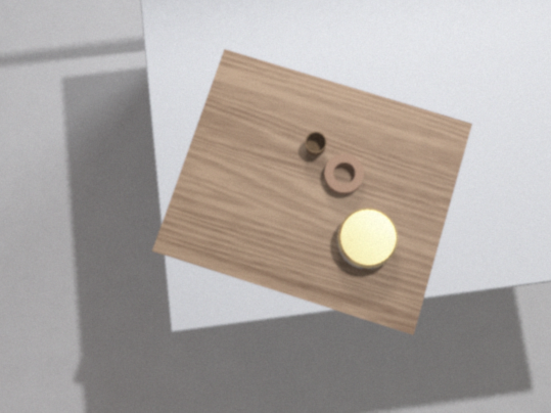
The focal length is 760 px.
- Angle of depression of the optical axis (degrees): 81
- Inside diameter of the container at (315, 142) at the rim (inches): 1.1
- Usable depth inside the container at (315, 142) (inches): 1.0
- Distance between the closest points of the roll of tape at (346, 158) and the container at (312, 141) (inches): 0.6
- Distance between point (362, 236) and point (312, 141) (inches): 6.5
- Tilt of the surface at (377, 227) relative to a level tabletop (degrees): 0
